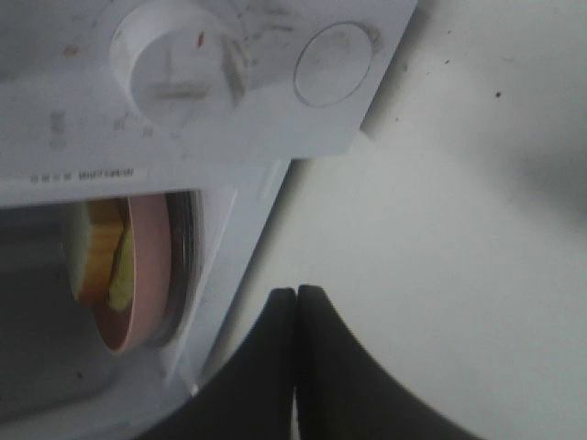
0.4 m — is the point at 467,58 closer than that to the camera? yes
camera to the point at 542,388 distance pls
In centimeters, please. ~17 cm
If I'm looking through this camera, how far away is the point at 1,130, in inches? ~5 in
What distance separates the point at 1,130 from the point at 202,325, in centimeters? ~23 cm
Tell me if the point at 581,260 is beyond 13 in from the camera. no
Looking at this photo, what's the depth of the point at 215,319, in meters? ~0.34 m
